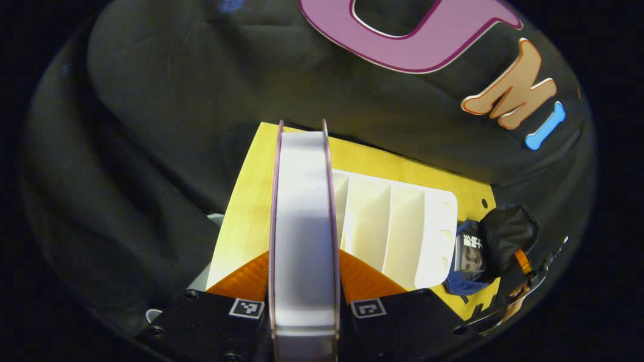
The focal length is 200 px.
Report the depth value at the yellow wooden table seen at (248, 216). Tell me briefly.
Roughly 39.1cm from the viewpoint.
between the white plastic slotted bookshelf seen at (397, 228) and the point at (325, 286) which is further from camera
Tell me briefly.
The white plastic slotted bookshelf seen at (397, 228), I'd say.
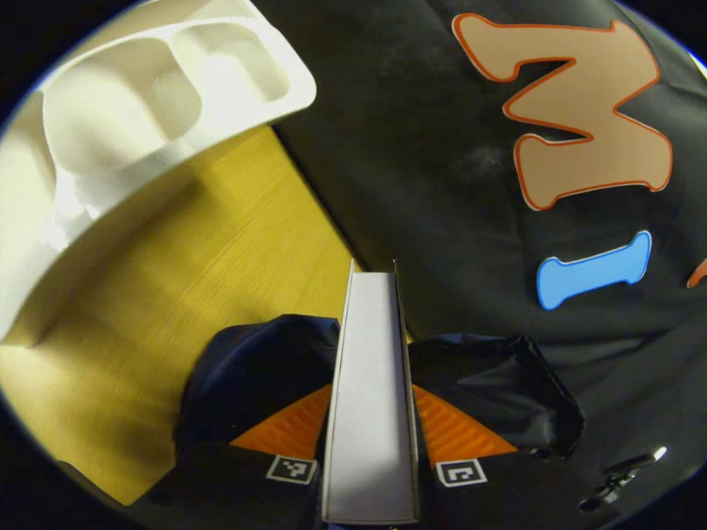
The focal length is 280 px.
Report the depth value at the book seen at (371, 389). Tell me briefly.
Roughly 11.3cm from the viewpoint.
